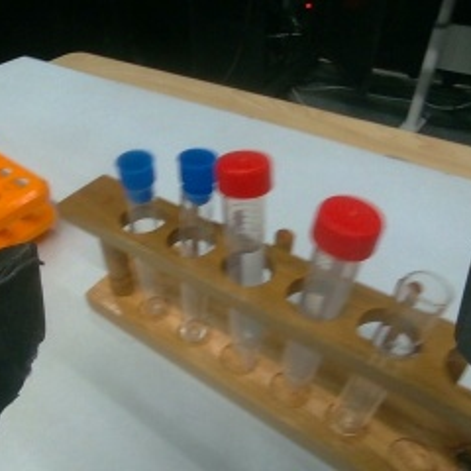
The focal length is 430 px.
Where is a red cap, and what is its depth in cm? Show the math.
Pixel: (348, 218)
Endpoints: (316, 216), (376, 239)
Size in pixels = √((376 − 316)² + (239 − 216)²) = 64 px
Physical size ≈ 1.9 cm
Depth = focal length × physical size / size in pixels = 430 × 1.9 / 64 = 12.8 cm
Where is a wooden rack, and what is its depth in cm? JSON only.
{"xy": [458, 420], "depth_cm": 13.6}
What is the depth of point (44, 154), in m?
0.43
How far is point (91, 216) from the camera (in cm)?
21.0
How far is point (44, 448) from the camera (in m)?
0.21
